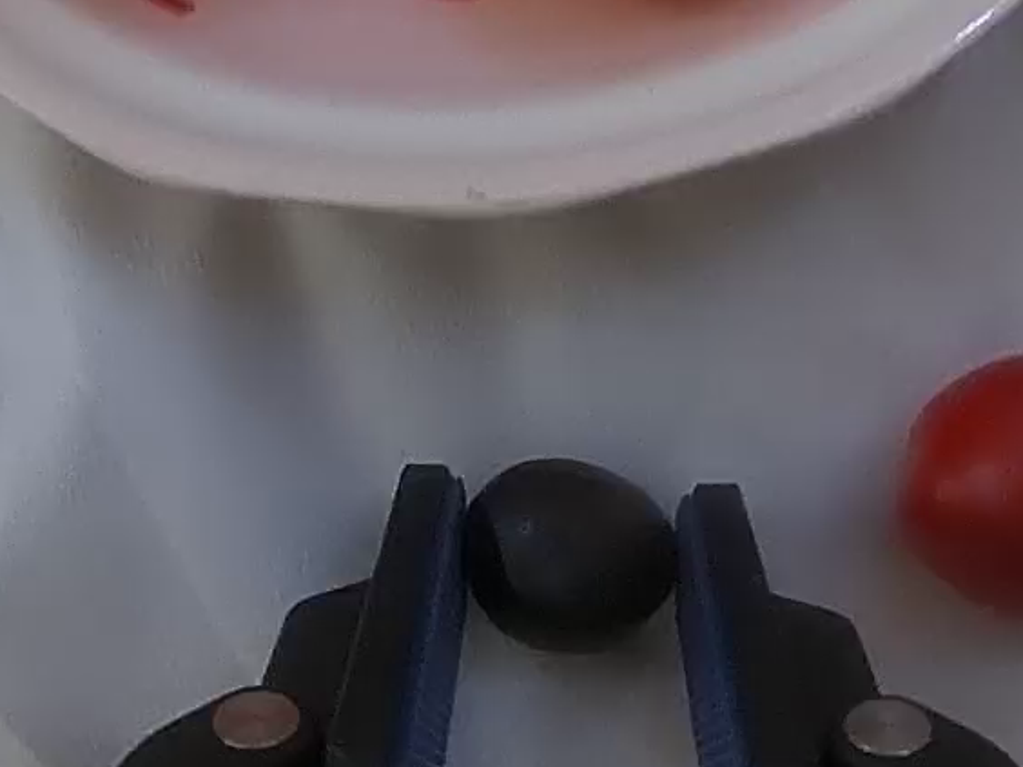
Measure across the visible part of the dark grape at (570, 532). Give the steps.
Physical size ≈ 2.1 cm
Endpoints: (570, 459), (570, 653)
Size in the image = 653 − 459 = 194 px
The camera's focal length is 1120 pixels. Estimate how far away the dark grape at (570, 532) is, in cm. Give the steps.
Depth = focal length × physical size ÷ size in the image = 1120 × 2.1 ÷ 194 = 12.1 cm
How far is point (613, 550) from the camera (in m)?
0.111
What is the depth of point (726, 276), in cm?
13.3
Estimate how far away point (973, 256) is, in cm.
13.3
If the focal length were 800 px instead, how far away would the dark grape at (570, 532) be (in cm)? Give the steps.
Depth = focal length × physical size ÷ size in the image = 800 × 2.1 ÷ 194 = 8.7 cm
